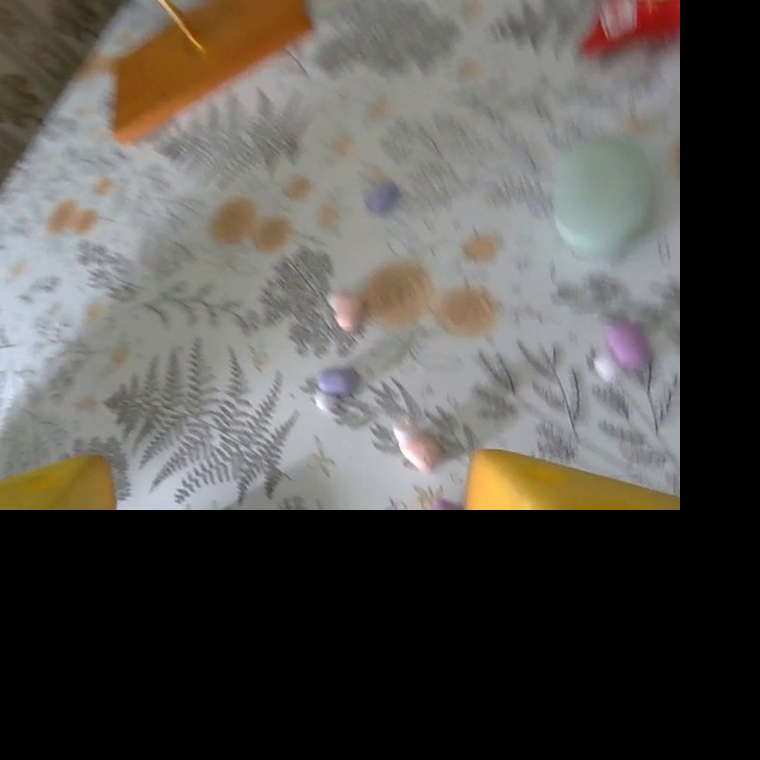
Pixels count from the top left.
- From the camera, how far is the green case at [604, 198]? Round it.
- 24cm.
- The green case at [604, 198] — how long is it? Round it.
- 6cm.
